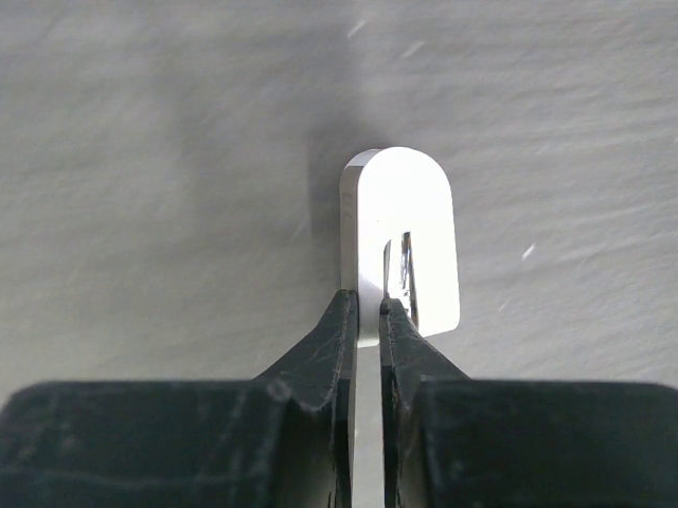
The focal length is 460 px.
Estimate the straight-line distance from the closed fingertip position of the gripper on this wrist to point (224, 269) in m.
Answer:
0.054

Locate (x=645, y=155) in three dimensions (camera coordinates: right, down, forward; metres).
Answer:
(0.133, -0.043, 0.186)

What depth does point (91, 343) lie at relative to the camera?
161mm

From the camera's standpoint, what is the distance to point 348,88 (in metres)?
0.161

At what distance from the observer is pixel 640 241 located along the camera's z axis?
19.3 centimetres

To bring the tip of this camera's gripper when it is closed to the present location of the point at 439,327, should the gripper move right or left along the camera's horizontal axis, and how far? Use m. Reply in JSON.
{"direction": "right", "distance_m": 0.022}

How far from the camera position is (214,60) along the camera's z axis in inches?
6.02

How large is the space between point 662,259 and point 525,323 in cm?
7.4

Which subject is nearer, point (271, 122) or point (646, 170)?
point (271, 122)

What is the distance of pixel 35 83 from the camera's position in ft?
0.479

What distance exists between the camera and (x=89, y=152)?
152mm

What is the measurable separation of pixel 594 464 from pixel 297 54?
0.155 metres

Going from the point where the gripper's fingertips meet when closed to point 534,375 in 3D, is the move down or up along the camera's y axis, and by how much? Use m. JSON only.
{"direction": "down", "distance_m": 0.036}

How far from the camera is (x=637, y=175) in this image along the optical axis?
7.36 inches

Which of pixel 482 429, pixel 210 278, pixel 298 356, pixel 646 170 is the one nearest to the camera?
pixel 482 429

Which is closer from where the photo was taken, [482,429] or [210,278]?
[482,429]

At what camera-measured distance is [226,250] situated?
6.44 inches

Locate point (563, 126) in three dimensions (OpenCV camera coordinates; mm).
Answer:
(91, -52, 177)

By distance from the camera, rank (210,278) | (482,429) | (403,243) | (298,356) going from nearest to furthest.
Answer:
(482,429) < (298,356) < (403,243) < (210,278)

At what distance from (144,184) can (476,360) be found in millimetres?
142

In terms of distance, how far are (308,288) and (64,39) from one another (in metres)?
0.109

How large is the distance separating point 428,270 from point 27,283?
128mm

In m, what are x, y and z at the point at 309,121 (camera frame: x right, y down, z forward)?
(-0.010, -0.046, 0.161)

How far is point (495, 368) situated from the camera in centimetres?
19.0

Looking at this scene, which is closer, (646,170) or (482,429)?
(482,429)

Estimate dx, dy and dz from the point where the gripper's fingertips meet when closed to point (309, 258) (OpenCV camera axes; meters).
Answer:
(-0.021, -0.016, 0.020)
